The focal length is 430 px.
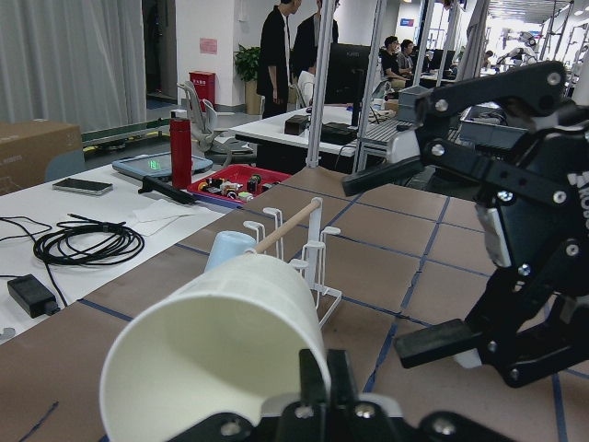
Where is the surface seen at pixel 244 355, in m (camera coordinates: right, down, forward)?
(-0.026, 0.066, 0.212)

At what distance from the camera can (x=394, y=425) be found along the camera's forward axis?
109mm

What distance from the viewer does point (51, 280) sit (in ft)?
2.825

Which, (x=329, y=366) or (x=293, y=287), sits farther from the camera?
(x=293, y=287)

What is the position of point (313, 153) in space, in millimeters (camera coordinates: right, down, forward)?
(55, -232, 1425)

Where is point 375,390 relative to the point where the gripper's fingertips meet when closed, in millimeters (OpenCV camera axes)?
(92, 167, 411)

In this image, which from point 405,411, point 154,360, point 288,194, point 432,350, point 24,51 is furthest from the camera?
point 24,51

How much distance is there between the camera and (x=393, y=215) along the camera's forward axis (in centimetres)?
114.8

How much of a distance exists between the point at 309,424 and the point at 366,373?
0.527 meters

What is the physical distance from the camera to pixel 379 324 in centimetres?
70.4

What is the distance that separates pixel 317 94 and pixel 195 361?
1235mm

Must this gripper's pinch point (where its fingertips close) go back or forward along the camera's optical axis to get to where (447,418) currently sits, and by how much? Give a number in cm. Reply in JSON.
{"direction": "back", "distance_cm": 5.4}

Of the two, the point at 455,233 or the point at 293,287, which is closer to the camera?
the point at 293,287

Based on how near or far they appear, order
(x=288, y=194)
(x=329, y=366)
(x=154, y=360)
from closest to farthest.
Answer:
(x=329, y=366) < (x=154, y=360) < (x=288, y=194)

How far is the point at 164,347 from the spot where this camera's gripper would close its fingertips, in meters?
0.073

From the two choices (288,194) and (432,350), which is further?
(288,194)

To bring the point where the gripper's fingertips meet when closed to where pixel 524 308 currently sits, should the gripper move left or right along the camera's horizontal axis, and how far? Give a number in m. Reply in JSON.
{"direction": "right", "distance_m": 0.089}

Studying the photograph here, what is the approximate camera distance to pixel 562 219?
0.185 metres

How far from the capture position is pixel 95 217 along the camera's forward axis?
1137 millimetres

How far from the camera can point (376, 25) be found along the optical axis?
69.36 inches

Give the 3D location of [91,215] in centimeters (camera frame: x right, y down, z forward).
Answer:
(-55.1, -1.9, 114.6)

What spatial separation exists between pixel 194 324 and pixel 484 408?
50.5 centimetres

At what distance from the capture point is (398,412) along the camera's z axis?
5.77 inches

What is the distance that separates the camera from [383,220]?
43.69 inches

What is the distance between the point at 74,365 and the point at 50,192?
0.873 meters

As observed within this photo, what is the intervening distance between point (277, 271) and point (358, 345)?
19.65 inches

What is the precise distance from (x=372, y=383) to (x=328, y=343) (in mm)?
93
